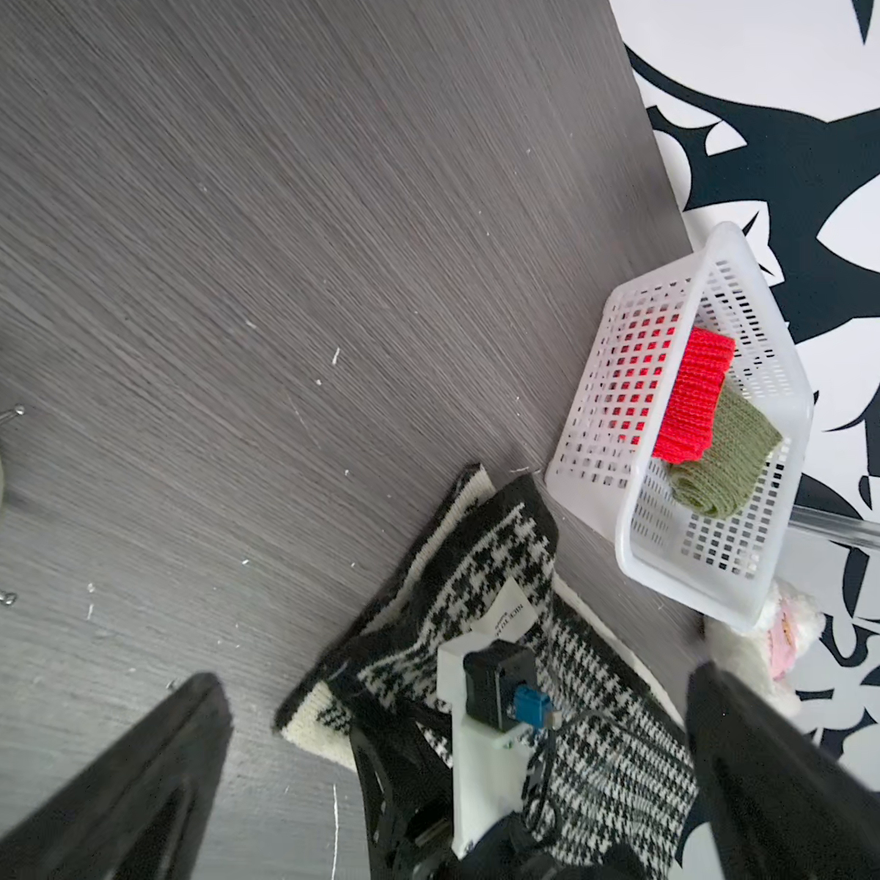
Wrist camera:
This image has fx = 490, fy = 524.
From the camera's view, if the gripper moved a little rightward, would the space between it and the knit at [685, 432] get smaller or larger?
Smaller

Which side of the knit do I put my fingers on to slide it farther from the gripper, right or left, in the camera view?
Left

